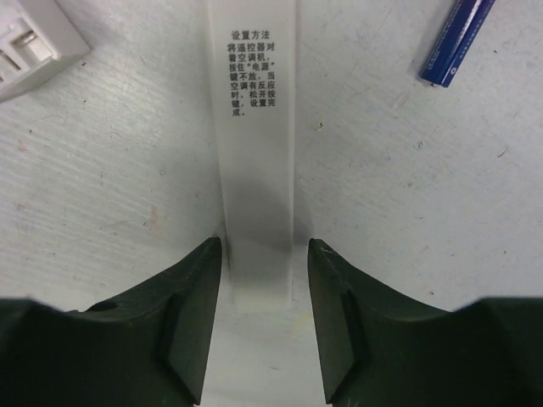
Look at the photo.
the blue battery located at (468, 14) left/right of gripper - Right
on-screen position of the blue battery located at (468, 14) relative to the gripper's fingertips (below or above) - Above
